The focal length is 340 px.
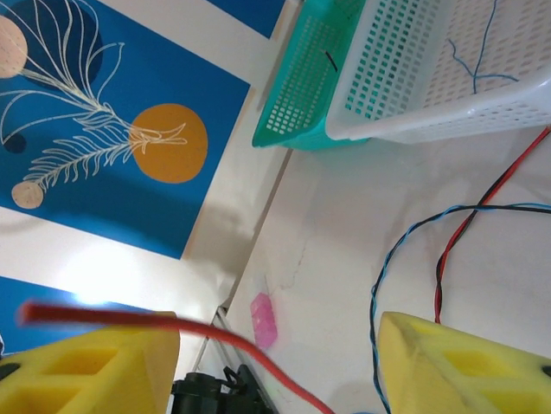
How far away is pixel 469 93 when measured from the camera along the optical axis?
0.370 meters

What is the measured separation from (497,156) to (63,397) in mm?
371

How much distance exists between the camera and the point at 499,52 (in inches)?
13.98

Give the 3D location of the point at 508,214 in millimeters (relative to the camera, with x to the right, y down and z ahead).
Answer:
(203, 6, 294)

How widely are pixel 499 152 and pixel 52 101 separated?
2.287 feet

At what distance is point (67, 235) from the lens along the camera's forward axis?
64.7 centimetres

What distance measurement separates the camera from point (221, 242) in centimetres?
77.2

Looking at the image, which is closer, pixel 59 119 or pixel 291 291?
pixel 291 291

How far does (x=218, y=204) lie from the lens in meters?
0.756

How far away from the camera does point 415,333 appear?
0.252ft

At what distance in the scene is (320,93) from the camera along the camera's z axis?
2.272 ft

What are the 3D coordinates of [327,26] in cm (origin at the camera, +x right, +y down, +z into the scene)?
(10.7, -37.1, 69.5)

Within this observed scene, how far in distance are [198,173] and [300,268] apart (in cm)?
32.1

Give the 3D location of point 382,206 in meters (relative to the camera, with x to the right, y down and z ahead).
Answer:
(0.137, 0.000, 0.435)

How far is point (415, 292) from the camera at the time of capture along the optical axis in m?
0.348

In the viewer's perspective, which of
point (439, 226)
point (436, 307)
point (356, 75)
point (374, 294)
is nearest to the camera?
point (436, 307)

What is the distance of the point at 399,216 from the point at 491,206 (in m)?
0.111

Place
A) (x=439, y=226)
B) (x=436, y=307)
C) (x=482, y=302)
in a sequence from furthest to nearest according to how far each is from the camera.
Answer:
1. (x=439, y=226)
2. (x=436, y=307)
3. (x=482, y=302)

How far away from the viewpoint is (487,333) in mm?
275

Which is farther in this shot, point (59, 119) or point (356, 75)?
point (59, 119)

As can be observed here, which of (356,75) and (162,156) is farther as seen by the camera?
(162,156)

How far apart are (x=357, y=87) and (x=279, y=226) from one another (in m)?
0.325

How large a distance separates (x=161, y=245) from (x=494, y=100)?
2.121 feet
